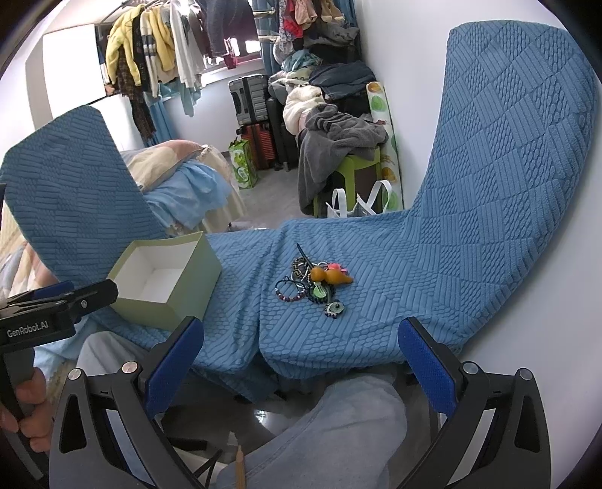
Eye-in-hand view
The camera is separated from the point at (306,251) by 511 millimetres.
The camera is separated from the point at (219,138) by 2204 millimetres.
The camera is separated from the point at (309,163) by 910 millimetres.
